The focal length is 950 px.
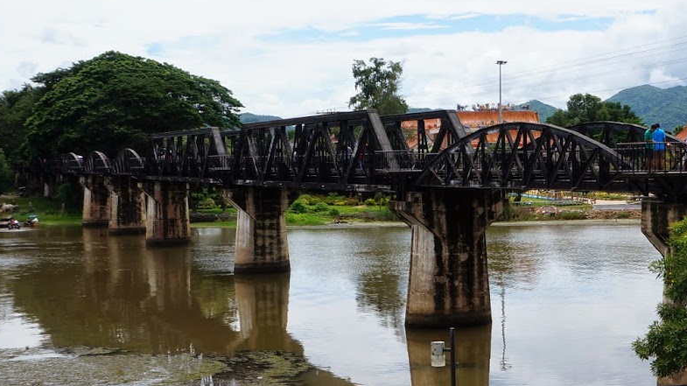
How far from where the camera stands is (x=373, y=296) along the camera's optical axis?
55215mm

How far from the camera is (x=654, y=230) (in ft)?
99.7

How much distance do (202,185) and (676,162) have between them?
49.8m

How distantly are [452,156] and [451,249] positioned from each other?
5.22m

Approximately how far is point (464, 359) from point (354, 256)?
121ft

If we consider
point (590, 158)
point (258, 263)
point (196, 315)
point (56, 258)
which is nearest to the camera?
point (590, 158)

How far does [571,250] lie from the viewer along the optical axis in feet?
242

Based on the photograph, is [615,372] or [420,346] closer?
[615,372]

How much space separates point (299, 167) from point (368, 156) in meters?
8.47

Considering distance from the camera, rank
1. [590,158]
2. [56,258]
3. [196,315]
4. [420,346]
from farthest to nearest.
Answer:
1. [56,258]
2. [196,315]
3. [420,346]
4. [590,158]

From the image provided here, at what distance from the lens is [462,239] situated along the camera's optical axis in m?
43.9

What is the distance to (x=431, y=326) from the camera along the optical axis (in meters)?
43.6

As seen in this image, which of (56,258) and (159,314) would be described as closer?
(159,314)

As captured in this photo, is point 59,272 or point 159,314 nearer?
point 159,314

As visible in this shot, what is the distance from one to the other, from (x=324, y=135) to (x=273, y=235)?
14.4 metres

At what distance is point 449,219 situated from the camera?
143 ft

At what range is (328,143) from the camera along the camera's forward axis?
53.1 meters

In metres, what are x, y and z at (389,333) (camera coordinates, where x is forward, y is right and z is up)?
(44.32, 2.16, -6.54)

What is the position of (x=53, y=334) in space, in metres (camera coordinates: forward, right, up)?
(46.71, -13.56, -6.70)

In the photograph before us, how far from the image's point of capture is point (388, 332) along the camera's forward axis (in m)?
44.5

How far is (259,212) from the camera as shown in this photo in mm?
66552

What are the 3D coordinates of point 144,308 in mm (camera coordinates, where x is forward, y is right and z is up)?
(54751, -11000, -6469)

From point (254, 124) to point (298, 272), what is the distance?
441 inches
